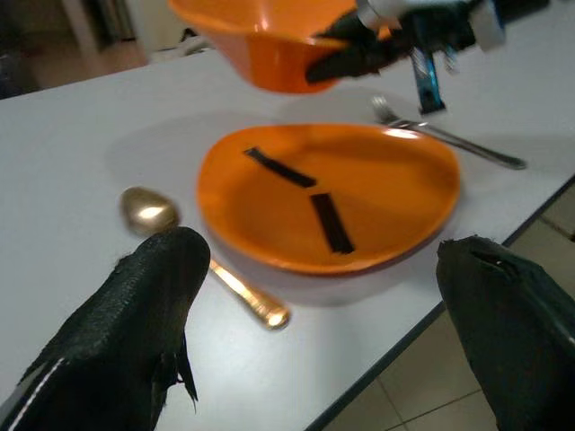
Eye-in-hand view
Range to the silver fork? approx. 0.383 meters
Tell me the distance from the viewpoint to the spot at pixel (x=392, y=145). approx. 0.363 meters
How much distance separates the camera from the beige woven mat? I can't tell, because I don't see any beige woven mat.
